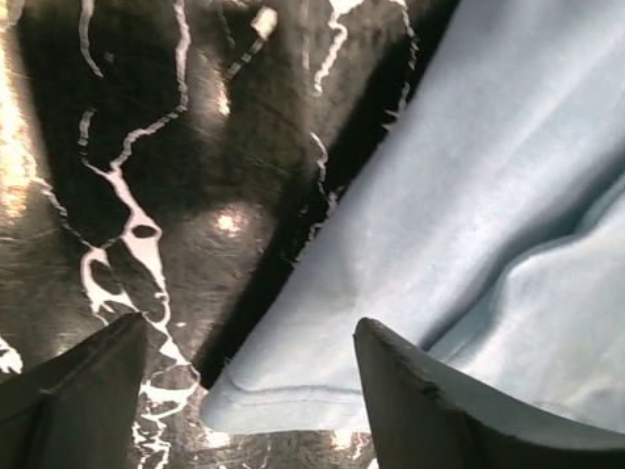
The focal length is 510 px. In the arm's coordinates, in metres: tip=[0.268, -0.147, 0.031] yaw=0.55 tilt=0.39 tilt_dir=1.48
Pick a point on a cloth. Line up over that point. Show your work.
Cloth: pixel (546, 95)
Spot straight below the gripper: (235, 286)
Offset right in the image: about 0.083 m
Offset up in the image: about 0.063 m
Image right, in the arm's axes = (cos(yaw), sin(yaw)) = (cos(0.55), sin(0.55)) = (0.853, 0.523)
Image up, in the arm's axes = (-sin(yaw), cos(yaw)) = (-0.523, 0.853)
Move = offset right * image right + offset up * image up = 0.083 * (0.853, 0.523) + 0.063 * (-0.523, 0.853) = (0.038, 0.097) m
Goal = tip + move = (0.268, -0.147) + (0.038, 0.097) = (0.306, -0.050) m
Length of the move = sqrt(0.038^2 + 0.097^2) = 0.104 m
Lined up already (within 0.02 m)? 0.104 >= 0.02, so no
